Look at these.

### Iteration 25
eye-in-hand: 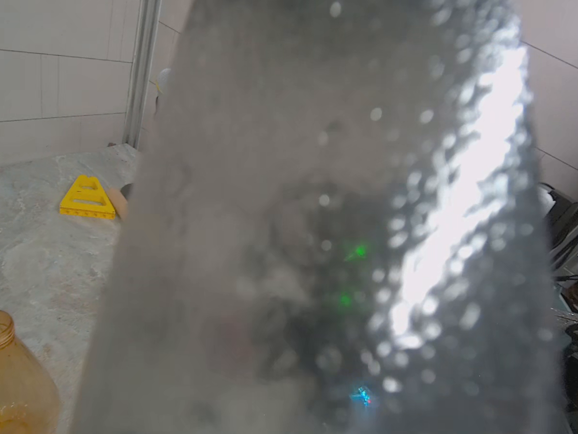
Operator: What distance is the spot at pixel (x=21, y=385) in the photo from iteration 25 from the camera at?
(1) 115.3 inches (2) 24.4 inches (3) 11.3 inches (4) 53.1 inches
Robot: (3) 11.3 inches

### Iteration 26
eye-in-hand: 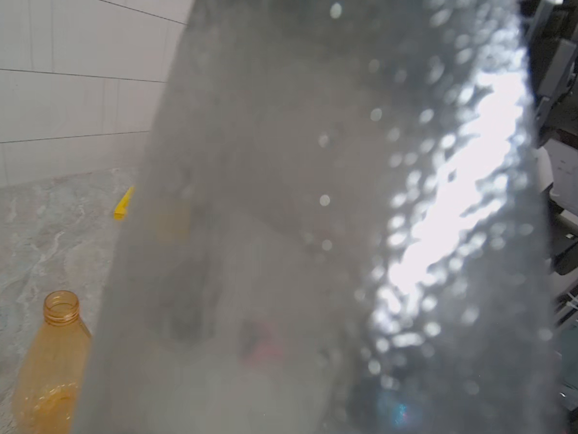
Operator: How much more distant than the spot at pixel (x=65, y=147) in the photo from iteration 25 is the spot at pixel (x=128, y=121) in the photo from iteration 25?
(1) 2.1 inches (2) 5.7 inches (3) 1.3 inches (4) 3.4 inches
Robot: (2) 5.7 inches
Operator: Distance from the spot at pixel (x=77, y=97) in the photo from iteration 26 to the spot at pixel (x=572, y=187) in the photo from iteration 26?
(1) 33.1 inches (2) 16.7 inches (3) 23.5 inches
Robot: (1) 33.1 inches
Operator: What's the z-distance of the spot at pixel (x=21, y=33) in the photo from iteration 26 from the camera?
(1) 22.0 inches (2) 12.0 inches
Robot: (1) 22.0 inches
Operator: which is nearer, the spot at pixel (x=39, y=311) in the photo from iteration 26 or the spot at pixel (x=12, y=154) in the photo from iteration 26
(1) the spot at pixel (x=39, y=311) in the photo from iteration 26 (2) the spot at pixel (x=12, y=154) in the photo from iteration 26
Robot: (1) the spot at pixel (x=39, y=311) in the photo from iteration 26
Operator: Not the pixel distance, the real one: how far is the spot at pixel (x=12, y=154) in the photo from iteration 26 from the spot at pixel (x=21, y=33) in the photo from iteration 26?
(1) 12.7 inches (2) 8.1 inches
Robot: (2) 8.1 inches
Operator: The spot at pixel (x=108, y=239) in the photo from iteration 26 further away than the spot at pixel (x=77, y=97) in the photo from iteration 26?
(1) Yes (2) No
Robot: (2) No
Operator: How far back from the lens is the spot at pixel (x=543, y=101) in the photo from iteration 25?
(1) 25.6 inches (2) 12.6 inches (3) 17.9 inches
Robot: (1) 25.6 inches
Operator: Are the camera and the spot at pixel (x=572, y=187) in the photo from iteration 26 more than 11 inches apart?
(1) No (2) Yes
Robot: (2) Yes
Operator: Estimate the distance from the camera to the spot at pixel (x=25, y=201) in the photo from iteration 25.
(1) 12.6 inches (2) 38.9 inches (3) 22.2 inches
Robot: (3) 22.2 inches
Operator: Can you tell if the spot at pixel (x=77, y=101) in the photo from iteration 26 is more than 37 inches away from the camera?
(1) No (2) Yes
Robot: (1) No
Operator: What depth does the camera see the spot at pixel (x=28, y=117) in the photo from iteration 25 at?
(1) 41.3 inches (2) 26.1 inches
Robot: (2) 26.1 inches
